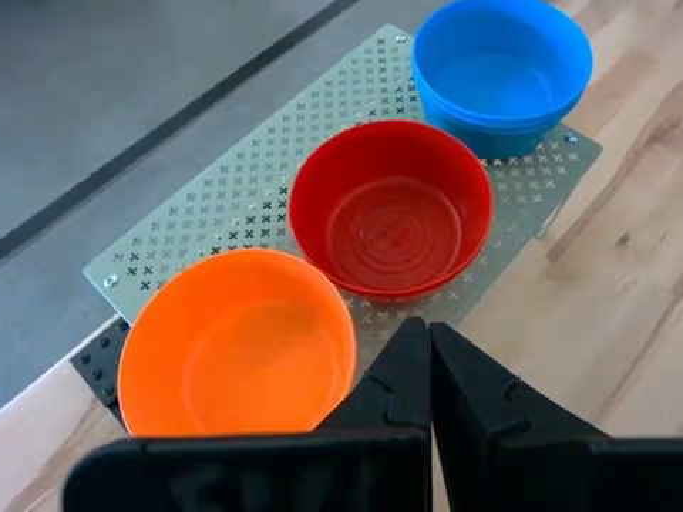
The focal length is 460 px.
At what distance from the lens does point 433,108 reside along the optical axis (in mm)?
285

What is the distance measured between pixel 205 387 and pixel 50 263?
1.520 metres

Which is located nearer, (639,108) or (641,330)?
(641,330)

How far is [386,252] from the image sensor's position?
0.286 metres

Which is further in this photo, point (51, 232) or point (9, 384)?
point (51, 232)

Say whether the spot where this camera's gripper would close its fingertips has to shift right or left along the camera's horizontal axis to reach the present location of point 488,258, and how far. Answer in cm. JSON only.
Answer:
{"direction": "right", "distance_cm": 7.4}

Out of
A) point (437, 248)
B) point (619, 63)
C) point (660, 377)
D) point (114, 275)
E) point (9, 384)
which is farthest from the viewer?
point (9, 384)

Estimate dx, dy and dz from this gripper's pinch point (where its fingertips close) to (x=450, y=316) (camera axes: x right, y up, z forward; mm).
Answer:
(45, -17, 172)

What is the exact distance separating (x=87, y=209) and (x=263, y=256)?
157.4 cm

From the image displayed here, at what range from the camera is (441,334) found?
0.094 metres

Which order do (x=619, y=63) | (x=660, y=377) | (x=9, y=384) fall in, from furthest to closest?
(x=9, y=384) → (x=619, y=63) → (x=660, y=377)

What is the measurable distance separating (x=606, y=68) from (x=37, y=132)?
192.2 centimetres

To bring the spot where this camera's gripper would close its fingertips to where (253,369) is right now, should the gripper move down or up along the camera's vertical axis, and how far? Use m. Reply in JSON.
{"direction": "down", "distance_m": 0.043}

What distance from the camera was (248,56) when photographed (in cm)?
179.2

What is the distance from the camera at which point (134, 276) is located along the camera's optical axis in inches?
12.62

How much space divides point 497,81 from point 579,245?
0.197m

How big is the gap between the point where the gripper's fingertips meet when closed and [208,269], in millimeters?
170

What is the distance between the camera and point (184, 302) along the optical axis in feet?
0.830

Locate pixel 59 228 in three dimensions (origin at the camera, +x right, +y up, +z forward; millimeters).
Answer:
(-903, 89, 1581)

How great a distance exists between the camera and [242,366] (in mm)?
263

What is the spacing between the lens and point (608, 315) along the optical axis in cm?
39.5

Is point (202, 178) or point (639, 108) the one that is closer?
point (202, 178)

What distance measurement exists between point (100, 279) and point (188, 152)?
1424 millimetres

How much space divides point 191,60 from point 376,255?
5.941 ft

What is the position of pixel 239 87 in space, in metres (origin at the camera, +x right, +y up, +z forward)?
(-0.366, 0.616, 1.736)

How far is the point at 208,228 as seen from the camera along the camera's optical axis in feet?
1.069

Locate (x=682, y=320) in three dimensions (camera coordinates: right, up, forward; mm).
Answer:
(307, -58, 382)
